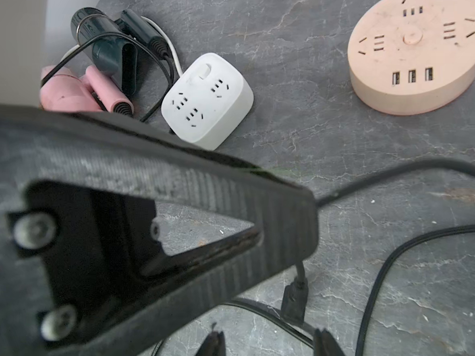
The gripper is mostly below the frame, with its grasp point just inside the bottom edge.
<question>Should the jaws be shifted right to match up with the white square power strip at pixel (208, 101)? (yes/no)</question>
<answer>No</answer>
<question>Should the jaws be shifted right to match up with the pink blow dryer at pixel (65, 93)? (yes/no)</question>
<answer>No</answer>
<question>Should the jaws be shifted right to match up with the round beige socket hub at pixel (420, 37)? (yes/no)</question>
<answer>Yes</answer>
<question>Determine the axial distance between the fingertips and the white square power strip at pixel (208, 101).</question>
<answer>About 25.0 centimetres</answer>
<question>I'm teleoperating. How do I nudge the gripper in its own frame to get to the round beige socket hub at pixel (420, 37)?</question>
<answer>Right: 12.5 centimetres, up: 9.4 centimetres and forward: 19.5 centimetres</answer>
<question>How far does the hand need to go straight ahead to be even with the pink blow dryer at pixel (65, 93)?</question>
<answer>About 33.1 centimetres</answer>
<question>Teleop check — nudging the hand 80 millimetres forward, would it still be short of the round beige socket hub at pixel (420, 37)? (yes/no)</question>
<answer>Yes</answer>
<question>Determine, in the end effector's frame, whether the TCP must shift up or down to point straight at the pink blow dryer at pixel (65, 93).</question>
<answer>Up</answer>
